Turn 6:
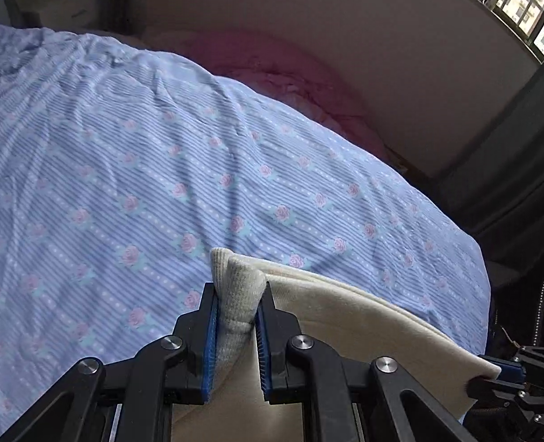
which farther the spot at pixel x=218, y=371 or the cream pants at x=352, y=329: The cream pants at x=352, y=329.
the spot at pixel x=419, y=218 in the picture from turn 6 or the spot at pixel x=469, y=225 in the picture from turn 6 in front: The spot at pixel x=419, y=218 in the picture from turn 6.
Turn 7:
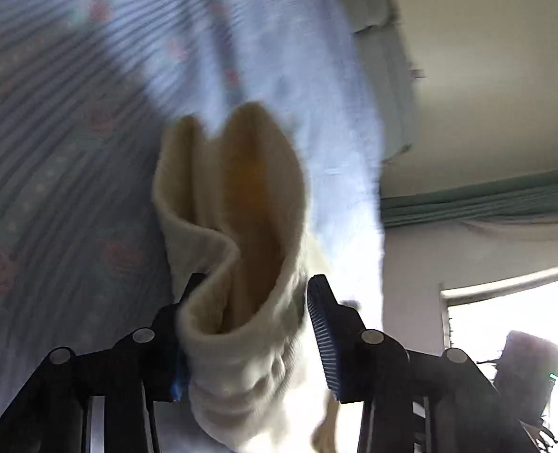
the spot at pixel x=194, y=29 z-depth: 0.166 metres.
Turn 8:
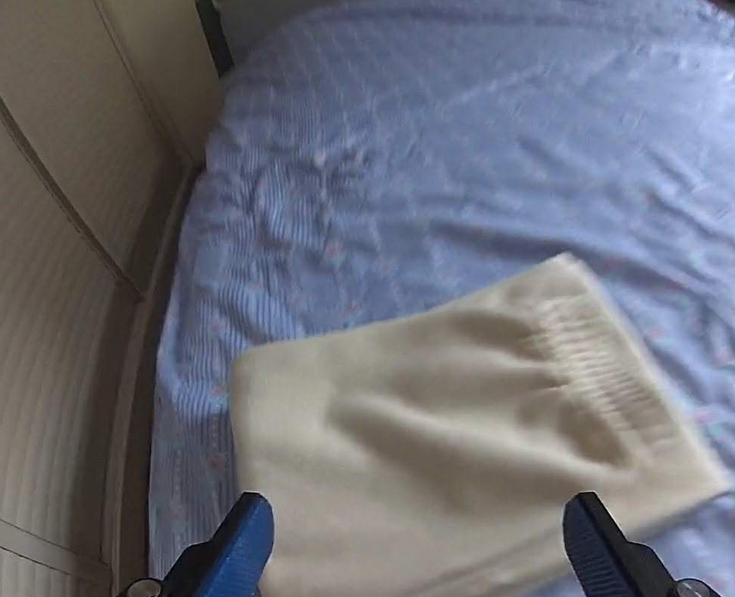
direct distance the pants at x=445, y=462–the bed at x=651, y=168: 0.441 metres.
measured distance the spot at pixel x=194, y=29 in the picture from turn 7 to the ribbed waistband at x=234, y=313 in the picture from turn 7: 0.186 metres.
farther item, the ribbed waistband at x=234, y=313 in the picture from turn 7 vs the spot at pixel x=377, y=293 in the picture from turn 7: The spot at pixel x=377, y=293 in the picture from turn 7.
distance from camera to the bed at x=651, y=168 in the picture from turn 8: 0.473 metres.
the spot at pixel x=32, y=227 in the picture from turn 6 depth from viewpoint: 0.243 metres.
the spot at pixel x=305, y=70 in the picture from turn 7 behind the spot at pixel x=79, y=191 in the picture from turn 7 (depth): 0.330 metres.
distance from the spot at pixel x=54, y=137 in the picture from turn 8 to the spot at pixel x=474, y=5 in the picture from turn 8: 1.229 metres.
